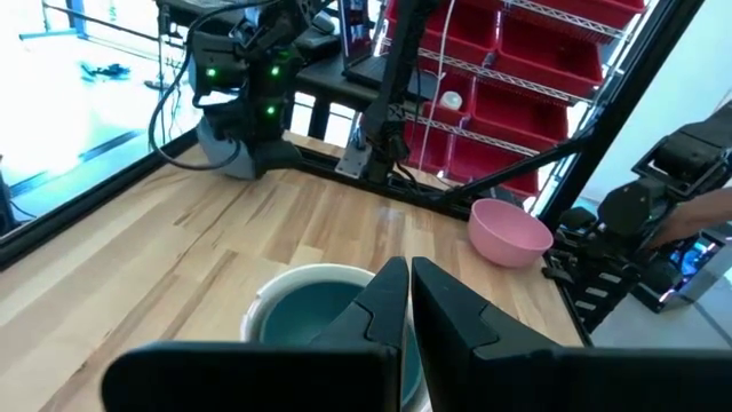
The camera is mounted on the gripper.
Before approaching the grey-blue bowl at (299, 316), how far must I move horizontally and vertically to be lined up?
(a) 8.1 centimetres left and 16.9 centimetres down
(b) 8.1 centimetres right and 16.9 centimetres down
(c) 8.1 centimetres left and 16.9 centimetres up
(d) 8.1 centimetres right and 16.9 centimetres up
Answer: (a)
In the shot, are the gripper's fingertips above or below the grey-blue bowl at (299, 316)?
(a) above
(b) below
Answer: (a)
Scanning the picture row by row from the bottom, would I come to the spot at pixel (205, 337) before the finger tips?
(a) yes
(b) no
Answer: (a)
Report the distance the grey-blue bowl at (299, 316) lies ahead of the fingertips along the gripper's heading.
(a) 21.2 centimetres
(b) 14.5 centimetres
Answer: (a)
